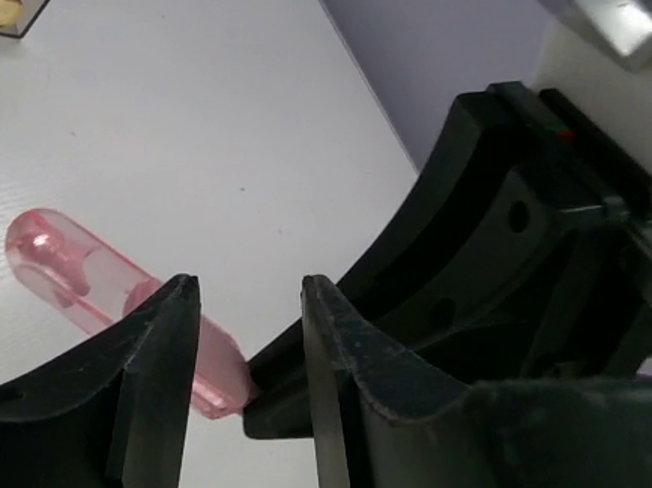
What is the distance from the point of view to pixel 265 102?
52.6cm

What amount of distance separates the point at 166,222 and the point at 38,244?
0.797 ft

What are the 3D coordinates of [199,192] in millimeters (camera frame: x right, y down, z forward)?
(-91, -37, 412)

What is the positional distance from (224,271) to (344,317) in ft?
0.985

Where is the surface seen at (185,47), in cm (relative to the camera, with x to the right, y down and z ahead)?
(-11.6, -16.3, 47.0)

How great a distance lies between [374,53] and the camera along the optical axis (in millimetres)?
764

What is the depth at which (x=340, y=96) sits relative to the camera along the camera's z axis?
64.1cm

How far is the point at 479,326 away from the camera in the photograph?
0.156 meters

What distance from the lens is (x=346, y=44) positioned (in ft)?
2.330

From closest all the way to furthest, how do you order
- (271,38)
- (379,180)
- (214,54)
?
(214,54), (271,38), (379,180)

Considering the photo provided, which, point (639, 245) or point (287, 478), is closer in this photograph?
point (639, 245)

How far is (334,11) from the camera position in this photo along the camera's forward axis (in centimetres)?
77.6

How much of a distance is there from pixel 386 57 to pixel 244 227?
0.420 m

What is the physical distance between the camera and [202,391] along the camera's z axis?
16.8 centimetres

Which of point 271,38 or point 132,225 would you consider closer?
point 132,225

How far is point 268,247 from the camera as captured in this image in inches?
17.58

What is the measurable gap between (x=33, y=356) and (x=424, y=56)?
0.602m

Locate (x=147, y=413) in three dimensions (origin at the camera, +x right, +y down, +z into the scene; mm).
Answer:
(-29, 28, 95)

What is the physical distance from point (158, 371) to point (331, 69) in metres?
0.594

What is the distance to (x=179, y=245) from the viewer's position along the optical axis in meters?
0.379

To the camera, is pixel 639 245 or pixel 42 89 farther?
pixel 42 89

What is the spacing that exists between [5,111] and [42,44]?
0.067m

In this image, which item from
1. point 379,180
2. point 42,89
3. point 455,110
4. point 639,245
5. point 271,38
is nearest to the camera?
point 639,245
